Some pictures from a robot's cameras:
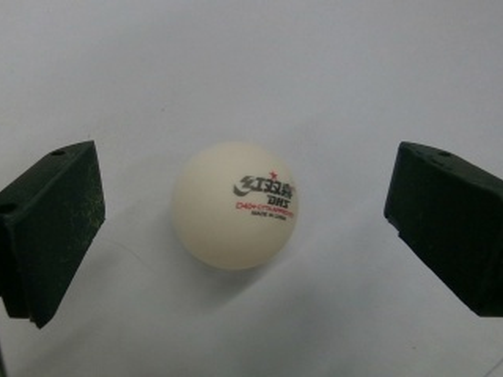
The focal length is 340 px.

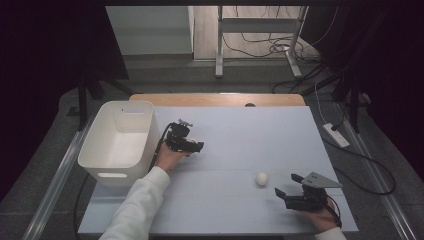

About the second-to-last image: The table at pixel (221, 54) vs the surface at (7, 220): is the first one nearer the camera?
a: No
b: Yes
a
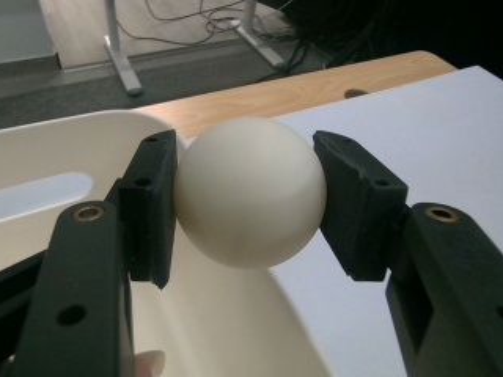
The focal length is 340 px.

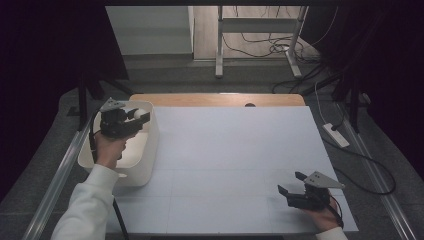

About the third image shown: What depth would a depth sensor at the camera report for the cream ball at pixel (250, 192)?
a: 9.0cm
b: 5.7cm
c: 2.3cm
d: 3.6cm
a
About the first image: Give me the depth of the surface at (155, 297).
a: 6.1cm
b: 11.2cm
b
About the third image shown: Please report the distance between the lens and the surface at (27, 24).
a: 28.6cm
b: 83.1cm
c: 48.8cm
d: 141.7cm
d
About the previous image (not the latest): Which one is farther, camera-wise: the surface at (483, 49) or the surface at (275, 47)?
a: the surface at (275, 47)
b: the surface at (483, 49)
a
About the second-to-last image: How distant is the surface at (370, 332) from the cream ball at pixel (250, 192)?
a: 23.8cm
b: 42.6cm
a
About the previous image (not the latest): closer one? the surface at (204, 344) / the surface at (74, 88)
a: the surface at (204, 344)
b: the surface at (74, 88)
a
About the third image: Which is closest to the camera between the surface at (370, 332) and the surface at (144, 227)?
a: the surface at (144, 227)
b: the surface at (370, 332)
a
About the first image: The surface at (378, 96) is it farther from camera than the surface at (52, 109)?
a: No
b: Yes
b
